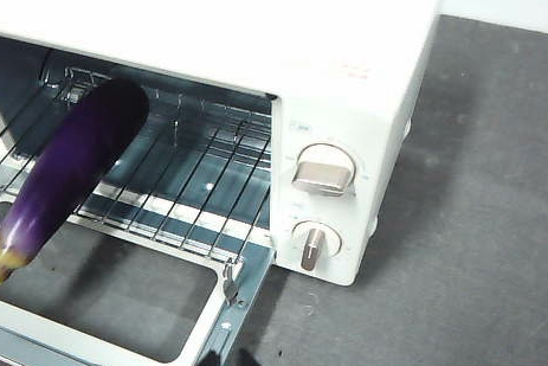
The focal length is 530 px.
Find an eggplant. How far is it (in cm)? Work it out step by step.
Pixel: (68, 168)
Edges: (35, 162), (84, 199)
Size in pixels = sqrt((84 - 35)^2 + (199 - 162)^2) = 61 px
True size: about 4.7 cm
Distance from the camera = focal length * true size / size in pixels = 530 * 4.7 / 61 = 40.8 cm
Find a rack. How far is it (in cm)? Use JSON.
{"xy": [192, 191], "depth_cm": 50.9}
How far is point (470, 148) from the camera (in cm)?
54.9
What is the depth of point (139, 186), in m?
0.517
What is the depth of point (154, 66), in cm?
32.5
